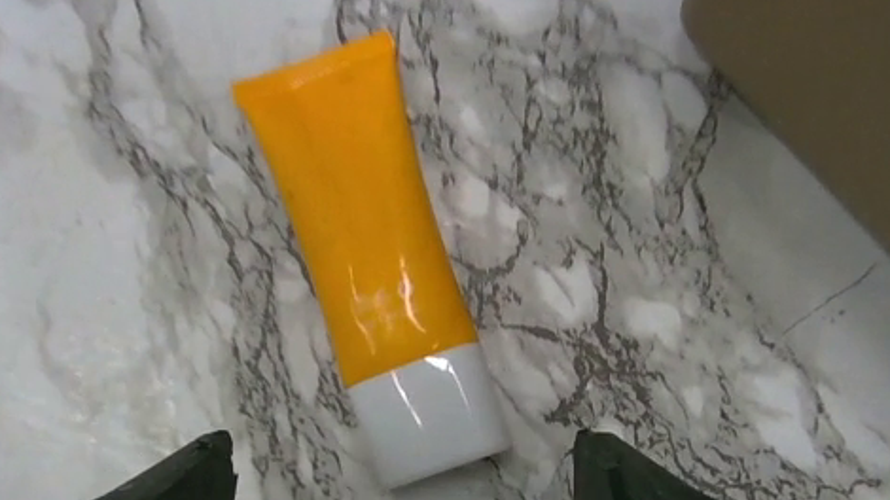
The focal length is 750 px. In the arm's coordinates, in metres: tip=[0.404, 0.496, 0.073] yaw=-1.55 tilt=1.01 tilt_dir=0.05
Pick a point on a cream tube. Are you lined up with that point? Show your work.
Cream tube: pixel (326, 114)
Going straight down, the gripper lands at: (417, 454)
Error right in the picture ≈ -0.023 m
Error up in the picture ≈ 0.089 m
Picture right, in the arm's axes = (cos(yaw), sin(yaw)) = (cos(-1.55), sin(-1.55)) = (0.021, -1.000)
Picture up, in the arm's axes = (-sin(yaw), cos(yaw)) = (1.000, 0.021)
Move = error right × picture right + error up × picture up = -0.023 × (0.021, -1.000) + 0.089 × (1.000, 0.021) = (0.089, 0.025) m
New position = tip + move = (0.404, 0.496) + (0.089, 0.025) = (0.493, 0.521) m
Distance to move = √(0.089² + 0.025²) = 0.092 m
Lined up (within 0.02 m)? 0.092 ≥ 0.02, so no
